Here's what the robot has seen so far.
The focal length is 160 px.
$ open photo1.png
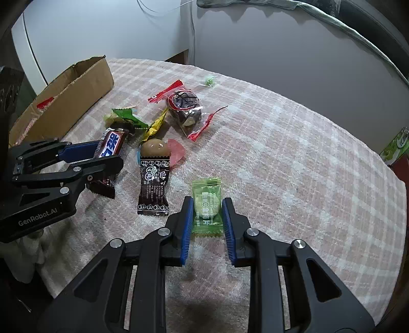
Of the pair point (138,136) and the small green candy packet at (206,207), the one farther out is point (138,136).
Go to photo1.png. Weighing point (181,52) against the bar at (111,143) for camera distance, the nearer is the bar at (111,143).
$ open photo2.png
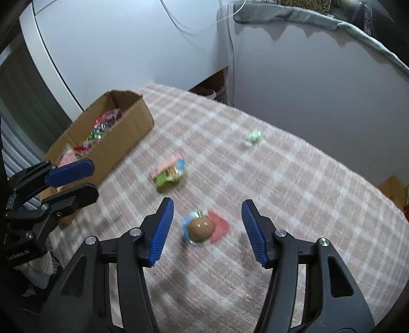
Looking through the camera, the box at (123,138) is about 22 cm away.
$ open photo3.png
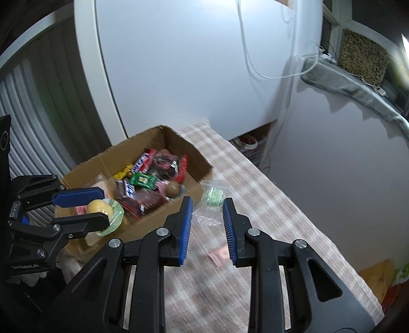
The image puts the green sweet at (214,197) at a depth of 12 cm.
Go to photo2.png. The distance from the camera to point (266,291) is 11 cm.
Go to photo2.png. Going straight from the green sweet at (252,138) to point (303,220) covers 13 cm.
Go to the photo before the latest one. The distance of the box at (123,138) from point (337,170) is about 33 cm.
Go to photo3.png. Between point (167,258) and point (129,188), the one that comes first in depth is point (167,258).
